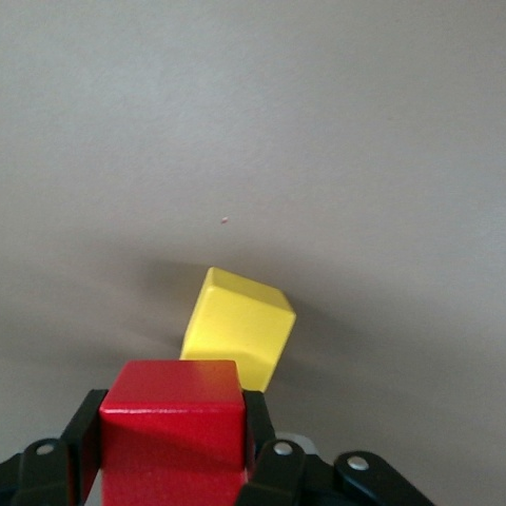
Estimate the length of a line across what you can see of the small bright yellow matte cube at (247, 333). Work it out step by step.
Actual size ≈ 5.3 cm
Edges: (193, 314), (284, 347)
Apparent size = sqrt((284 - 193)^2 + (347 - 314)^2) = 97 px
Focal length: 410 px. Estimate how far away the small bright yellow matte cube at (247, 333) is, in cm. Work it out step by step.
Distance = focal length * actual size / apparent size = 410 * 5.3 / 97 = 22.4 cm
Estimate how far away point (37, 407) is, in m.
0.284
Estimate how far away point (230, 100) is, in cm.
24.2
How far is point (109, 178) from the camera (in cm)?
25.3
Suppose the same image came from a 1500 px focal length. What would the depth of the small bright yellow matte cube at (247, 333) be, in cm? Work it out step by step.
Distance = focal length * actual size / apparent size = 1500 * 5.3 / 97 = 82.0 cm
